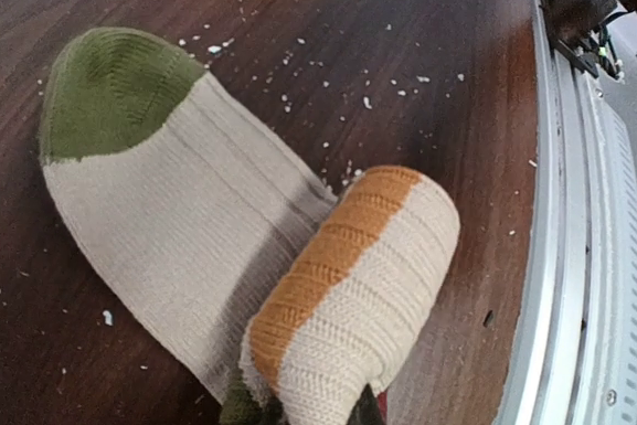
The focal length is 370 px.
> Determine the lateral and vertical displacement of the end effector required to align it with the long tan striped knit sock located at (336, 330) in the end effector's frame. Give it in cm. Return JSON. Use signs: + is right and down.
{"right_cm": 0.3, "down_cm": -3.0}
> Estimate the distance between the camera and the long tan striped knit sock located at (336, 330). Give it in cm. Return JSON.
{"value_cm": 7.8}
